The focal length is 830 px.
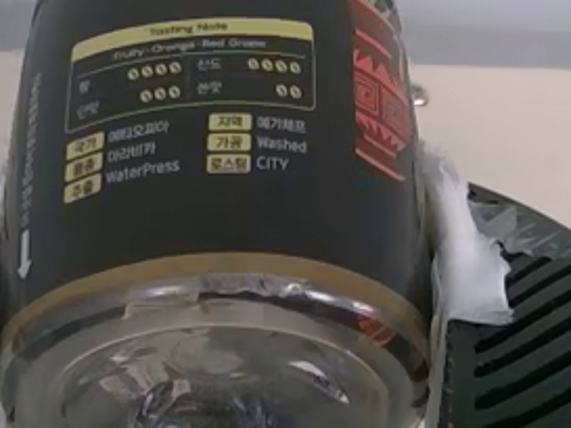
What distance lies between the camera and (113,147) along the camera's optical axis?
9.8cm

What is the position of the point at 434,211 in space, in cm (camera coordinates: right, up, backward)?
(1.9, 0.0, -10.8)

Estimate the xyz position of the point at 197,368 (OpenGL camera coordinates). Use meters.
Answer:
(-0.011, -0.019, -0.099)

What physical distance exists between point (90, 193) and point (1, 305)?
0.02 metres

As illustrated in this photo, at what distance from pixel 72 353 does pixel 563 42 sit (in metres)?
0.40

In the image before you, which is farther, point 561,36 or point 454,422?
point 561,36

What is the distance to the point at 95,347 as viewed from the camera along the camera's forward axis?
0.308 feet

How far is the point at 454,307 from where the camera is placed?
92mm

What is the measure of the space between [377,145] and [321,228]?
0.053ft

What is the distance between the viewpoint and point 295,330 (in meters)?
0.09

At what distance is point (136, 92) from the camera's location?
10.1cm

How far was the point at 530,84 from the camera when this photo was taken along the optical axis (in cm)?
35.7

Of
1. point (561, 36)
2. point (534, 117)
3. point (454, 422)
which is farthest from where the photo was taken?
point (561, 36)

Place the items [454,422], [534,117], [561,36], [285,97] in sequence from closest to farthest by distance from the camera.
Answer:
[454,422] < [285,97] < [534,117] < [561,36]

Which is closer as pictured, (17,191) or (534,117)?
(17,191)

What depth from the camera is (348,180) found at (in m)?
0.10

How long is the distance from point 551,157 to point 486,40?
0.11 metres

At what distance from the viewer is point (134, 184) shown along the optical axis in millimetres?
95

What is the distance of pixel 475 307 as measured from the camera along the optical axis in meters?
0.09

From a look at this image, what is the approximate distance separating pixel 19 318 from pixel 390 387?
0.148 feet

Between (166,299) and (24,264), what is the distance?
0.02 metres

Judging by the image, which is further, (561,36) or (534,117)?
(561,36)

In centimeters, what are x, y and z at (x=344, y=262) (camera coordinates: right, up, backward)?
(0.7, -0.5, -9.4)
